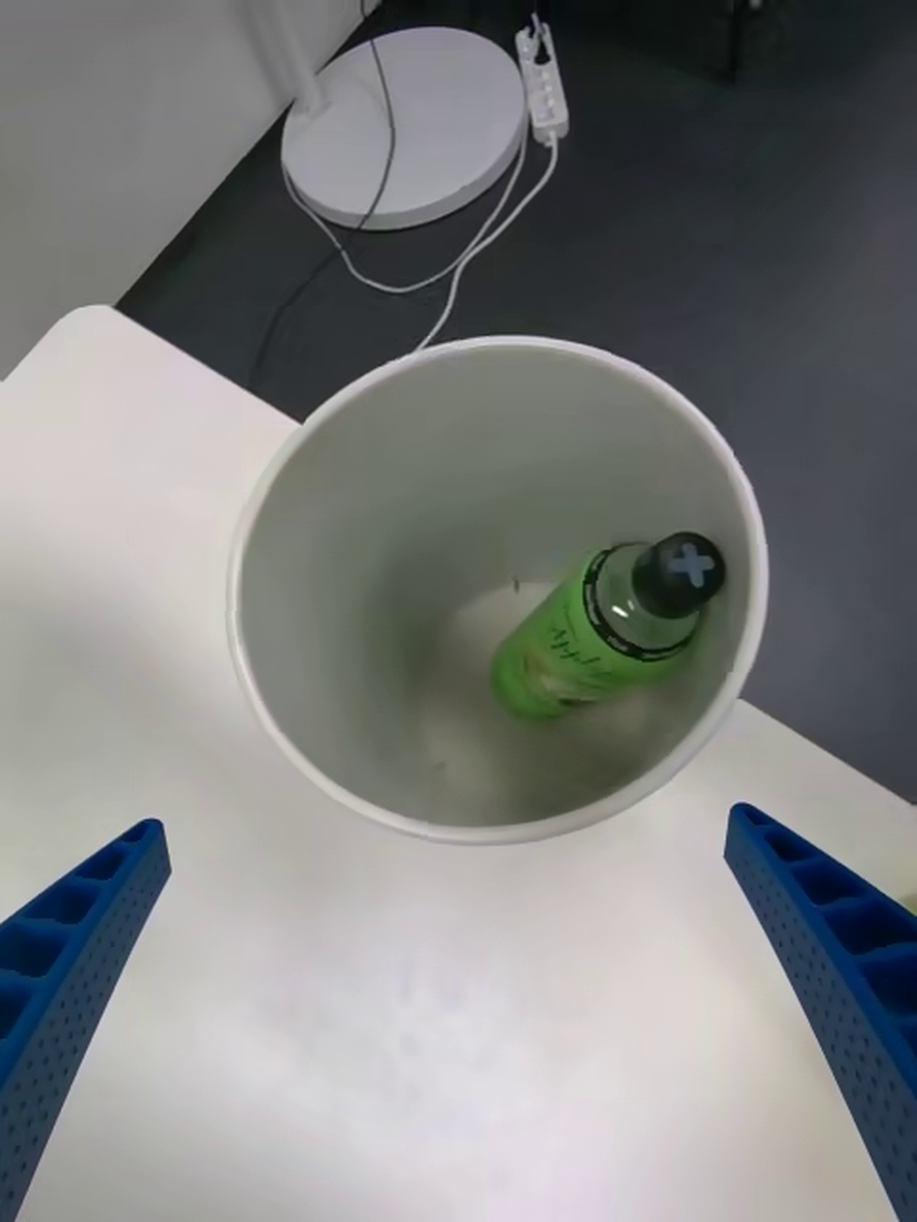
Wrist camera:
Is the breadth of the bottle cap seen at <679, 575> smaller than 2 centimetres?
No.
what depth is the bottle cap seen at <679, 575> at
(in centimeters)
28.8 centimetres.
